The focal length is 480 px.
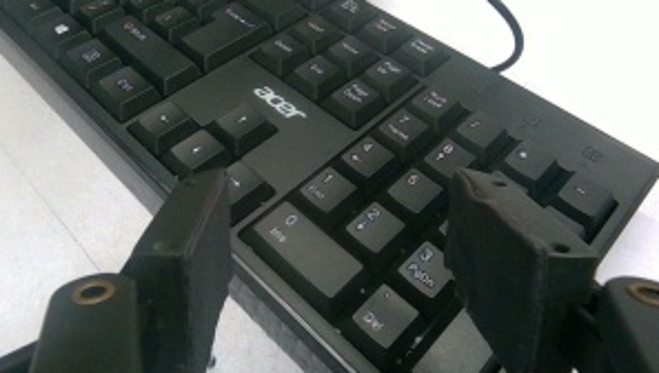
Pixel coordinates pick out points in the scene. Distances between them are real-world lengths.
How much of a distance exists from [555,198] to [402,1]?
0.150m

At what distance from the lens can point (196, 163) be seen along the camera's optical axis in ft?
0.503

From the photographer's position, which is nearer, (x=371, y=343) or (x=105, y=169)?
(x=371, y=343)

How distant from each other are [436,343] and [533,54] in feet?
0.564

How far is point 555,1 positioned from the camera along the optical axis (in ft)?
0.905

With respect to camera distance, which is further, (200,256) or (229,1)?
(229,1)

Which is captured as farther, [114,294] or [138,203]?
[138,203]

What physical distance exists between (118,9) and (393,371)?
0.589 feet

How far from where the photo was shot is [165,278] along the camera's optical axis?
2.74 inches

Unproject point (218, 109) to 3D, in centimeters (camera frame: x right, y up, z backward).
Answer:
(-4.0, 2.8, -17.2)

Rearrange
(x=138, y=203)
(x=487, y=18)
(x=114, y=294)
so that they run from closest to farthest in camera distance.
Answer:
1. (x=114, y=294)
2. (x=138, y=203)
3. (x=487, y=18)

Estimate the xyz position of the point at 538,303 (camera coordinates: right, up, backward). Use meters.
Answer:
(0.031, -0.017, -0.074)

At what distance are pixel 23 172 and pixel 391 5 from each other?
191 millimetres

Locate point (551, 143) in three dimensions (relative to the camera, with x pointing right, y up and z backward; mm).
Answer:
(77, 15, -174)

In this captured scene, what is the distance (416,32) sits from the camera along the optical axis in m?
0.208

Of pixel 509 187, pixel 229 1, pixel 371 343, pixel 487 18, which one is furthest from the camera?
pixel 487 18

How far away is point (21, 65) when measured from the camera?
0.648 feet

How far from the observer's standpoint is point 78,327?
5.9cm

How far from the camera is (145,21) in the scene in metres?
0.199

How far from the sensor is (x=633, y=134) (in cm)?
21.0

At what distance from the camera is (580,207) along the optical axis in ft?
0.503

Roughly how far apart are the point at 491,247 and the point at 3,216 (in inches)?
6.09

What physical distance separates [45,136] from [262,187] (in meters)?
0.095
